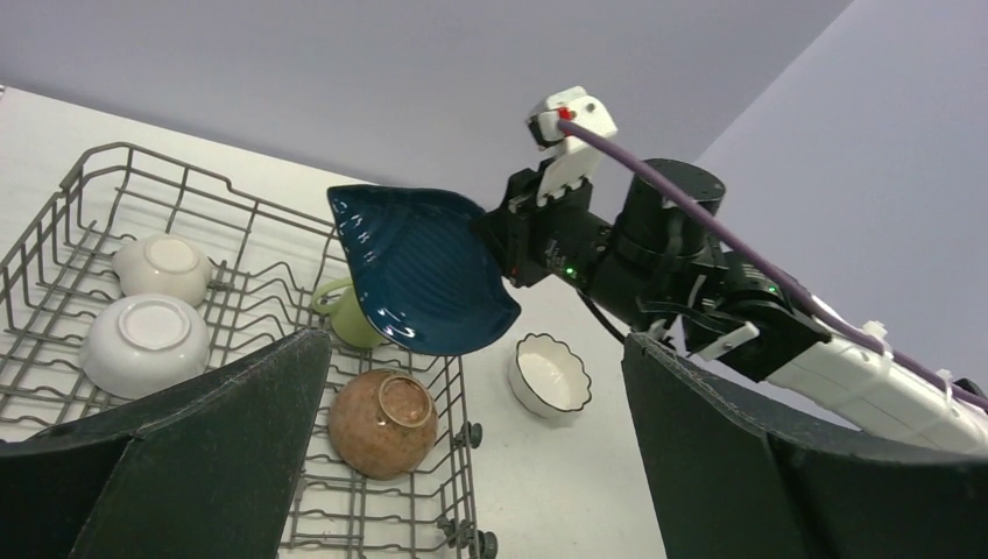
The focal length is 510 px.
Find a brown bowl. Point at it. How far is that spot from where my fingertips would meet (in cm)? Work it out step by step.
Where the fingertips would meet: at (473, 343), depth ≈ 14.9 cm
Brown bowl: at (382, 410), depth ≈ 54.3 cm
Forward = object depth − fingertip depth = 54.3 − 14.9 = 39.4 cm
Right of the fingertips ≈ -11.1 cm
Down from the fingertips ≈ 11.7 cm
Straight-line distance = √(forward² + right² + down²) = √(39.4² + (-11.1)² + 11.7²) = 42.6 cm
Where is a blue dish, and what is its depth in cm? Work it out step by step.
Location: (437, 303)
Edge pixels: (400, 188), (456, 355)
Size in the image = √((456 − 400)² + (355 − 188)²) = 176 px
Actual size ≈ 17.0 cm
Distance = focal length × actual size / size in the image = 510 × 17.0 / 176 = 49.3 cm
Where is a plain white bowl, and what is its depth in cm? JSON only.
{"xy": [146, 346], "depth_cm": 46.4}
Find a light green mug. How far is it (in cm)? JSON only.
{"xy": [354, 331], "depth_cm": 64.1}
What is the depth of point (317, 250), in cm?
74.0
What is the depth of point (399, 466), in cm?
54.4
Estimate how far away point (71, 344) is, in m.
0.485
